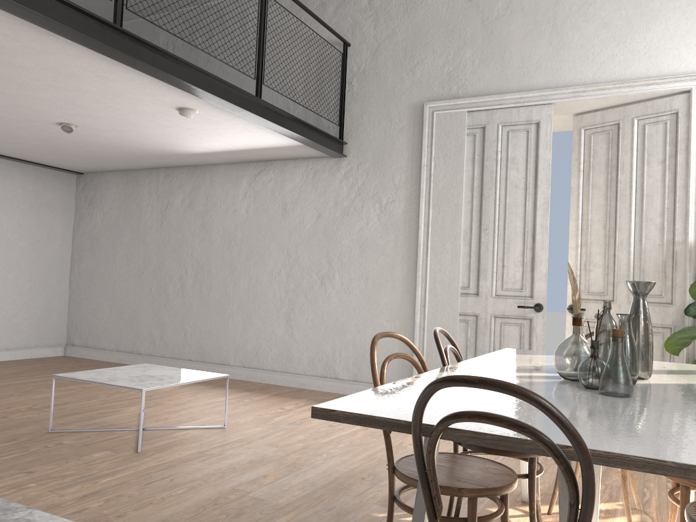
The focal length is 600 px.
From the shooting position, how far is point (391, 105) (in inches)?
240

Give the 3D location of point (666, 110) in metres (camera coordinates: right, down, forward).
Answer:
(2.66, -1.30, 5.03)

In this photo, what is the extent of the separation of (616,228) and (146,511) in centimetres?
439

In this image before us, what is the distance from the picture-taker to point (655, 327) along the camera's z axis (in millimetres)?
5014

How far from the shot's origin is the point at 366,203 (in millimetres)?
6171

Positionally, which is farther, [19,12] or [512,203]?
[512,203]

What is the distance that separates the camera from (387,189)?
6.07m

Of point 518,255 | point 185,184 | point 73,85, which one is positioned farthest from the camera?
point 185,184

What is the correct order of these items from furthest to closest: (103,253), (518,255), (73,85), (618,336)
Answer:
(103,253), (518,255), (73,85), (618,336)

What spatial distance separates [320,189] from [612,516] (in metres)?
4.30

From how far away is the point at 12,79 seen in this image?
4.32m

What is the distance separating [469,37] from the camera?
5.77 m

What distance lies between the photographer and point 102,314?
7838mm

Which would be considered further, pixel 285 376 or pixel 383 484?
pixel 285 376

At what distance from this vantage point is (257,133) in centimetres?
554

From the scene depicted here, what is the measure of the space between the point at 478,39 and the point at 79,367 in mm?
5713

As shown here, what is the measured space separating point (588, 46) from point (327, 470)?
13.7 ft

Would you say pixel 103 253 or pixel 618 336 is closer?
pixel 618 336

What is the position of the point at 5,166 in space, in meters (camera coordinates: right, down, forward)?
(-4.16, -1.21, 7.32)

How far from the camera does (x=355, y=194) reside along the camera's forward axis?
624 cm

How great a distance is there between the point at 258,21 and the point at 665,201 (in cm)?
367

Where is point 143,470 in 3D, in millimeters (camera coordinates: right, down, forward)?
(-1152, 1154, 3400)

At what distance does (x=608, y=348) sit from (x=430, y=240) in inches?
140
